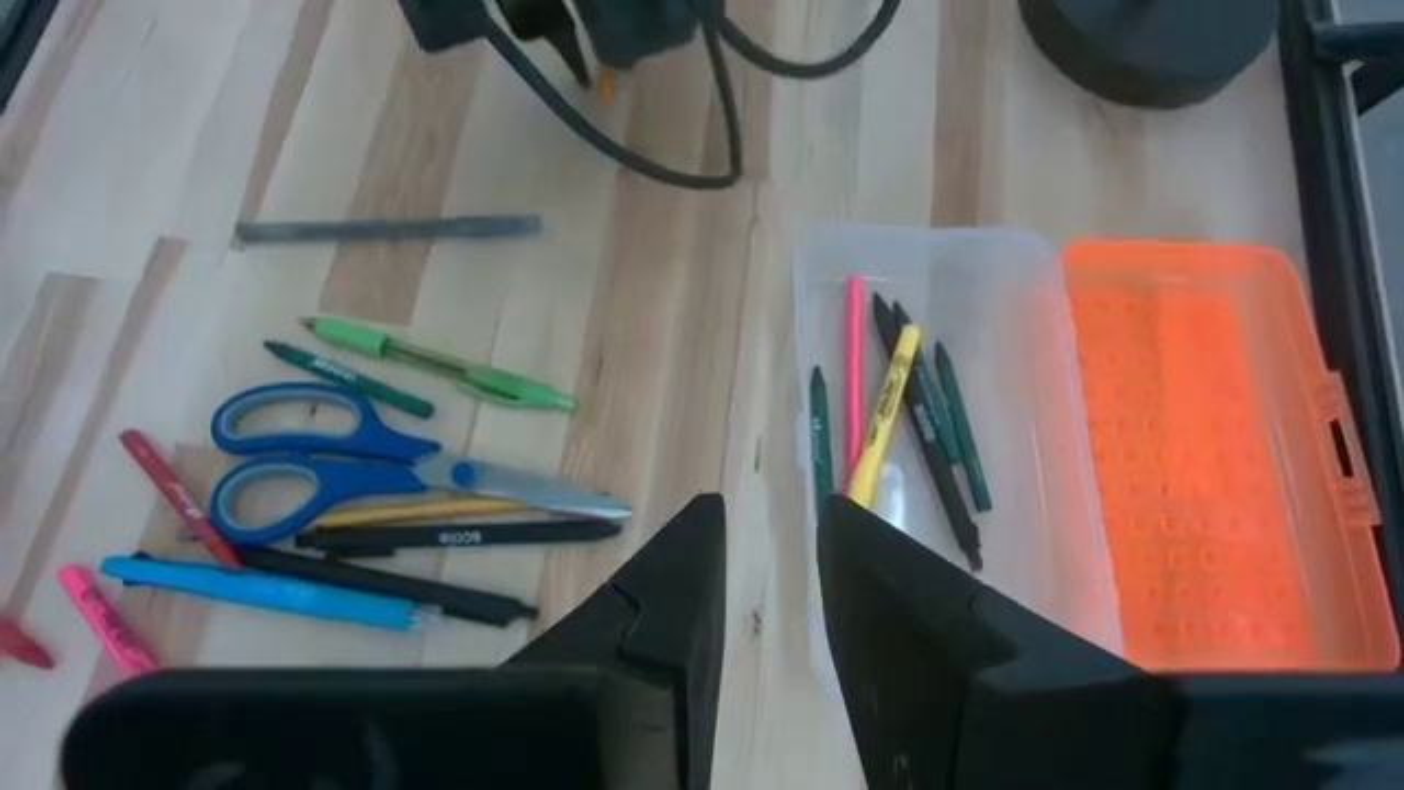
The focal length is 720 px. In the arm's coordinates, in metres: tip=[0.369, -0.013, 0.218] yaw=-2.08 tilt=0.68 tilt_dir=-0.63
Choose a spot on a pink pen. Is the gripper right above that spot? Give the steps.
Pink pen: pixel (123, 646)
Spot straight below the gripper: (677, 593)
Offset right in the image ≈ -0.232 m
Offset up in the image ≈ -0.023 m
Image right, in the arm's axes = (cos(yaw), sin(yaw)) = (cos(-2.08), sin(-2.08)) = (-0.487, -0.873)
Image up, in the arm's axes = (-sin(yaw), cos(yaw)) = (0.873, -0.487)
Move = offset right · image right + offset up · image up = -0.232 · (-0.487, -0.873) + (-0.023) · (0.873, -0.487) = (0.093, 0.214) m
Target = tip + move = (0.369, -0.013) + (0.093, 0.214) = (0.462, 0.201) m
Distance to move = √(0.093² + 0.214²) = 0.233 m
Lined up (within 0.02 m)? 0.233 ≥ 0.02, so no
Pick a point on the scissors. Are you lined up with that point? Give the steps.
Scissors: pixel (398, 464)
Spot straight below the gripper: (677, 593)
Offset right in the image ≈ -0.129 m
Offset up in the image ≈ 0.056 m
Image right, in the arm's axes = (cos(yaw), sin(yaw)) = (cos(-2.08), sin(-2.08)) = (-0.487, -0.873)
Image up, in the arm's axes = (-sin(yaw), cos(yaw)) = (0.873, -0.487)
Move = offset right · image right + offset up · image up = -0.129 · (-0.487, -0.873) + 0.056 · (0.873, -0.487) = (0.112, 0.085) m
Target = tip + move = (0.369, -0.013) + (0.112, 0.085) = (0.481, 0.072) m
Distance to move = √(0.112² + 0.085²) = 0.141 m
Lined up (within 0.02 m)? 0.141 ≥ 0.02, so no
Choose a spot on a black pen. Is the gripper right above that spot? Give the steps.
Black pen: pixel (363, 540)
Spot straight below the gripper: (677, 593)
Offset right in the image ≈ -0.142 m
Offset up in the image ≈ 0.022 m
Image right, in the arm's axes = (cos(yaw), sin(yaw)) = (cos(-2.08), sin(-2.08)) = (-0.487, -0.873)
Image up, in the arm's axes = (-sin(yaw), cos(yaw)) = (0.873, -0.487)
Move = offset right · image right + offset up · image up = -0.142 · (-0.487, -0.873) + 0.022 · (0.873, -0.487) = (0.088, 0.113) m
Target = tip + move = (0.369, -0.013) + (0.088, 0.113) = (0.457, 0.100) m
Distance to move = √(0.088² + 0.113²) = 0.143 m
Lined up (within 0.02 m)? 0.143 ≥ 0.02, so no
